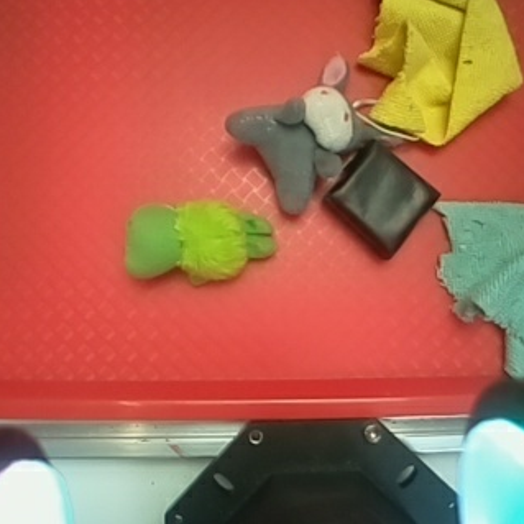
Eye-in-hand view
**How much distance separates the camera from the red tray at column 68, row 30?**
Approximately 31.1 centimetres.

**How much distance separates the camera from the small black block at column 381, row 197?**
Approximately 28.0 centimetres.

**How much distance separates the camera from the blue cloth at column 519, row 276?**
Approximately 28.1 centimetres.

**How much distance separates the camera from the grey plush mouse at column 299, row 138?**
Approximately 27.5 centimetres.

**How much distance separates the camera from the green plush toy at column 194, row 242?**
Approximately 27.4 centimetres.

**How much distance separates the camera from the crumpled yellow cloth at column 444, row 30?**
Approximately 28.9 centimetres.

